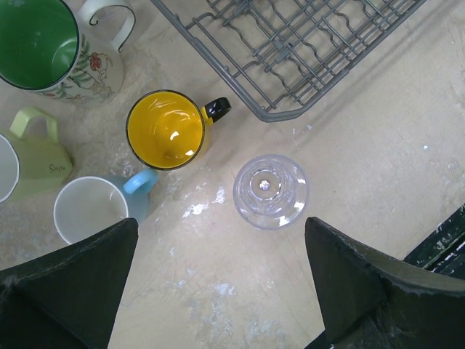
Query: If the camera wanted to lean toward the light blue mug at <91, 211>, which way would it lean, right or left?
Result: left
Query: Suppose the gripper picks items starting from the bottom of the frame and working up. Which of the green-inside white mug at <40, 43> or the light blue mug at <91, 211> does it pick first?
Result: the light blue mug
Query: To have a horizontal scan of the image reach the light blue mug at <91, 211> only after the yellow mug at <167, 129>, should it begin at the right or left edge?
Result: right
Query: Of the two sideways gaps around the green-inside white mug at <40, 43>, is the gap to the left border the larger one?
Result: no
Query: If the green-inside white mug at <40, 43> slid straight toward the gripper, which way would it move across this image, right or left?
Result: right
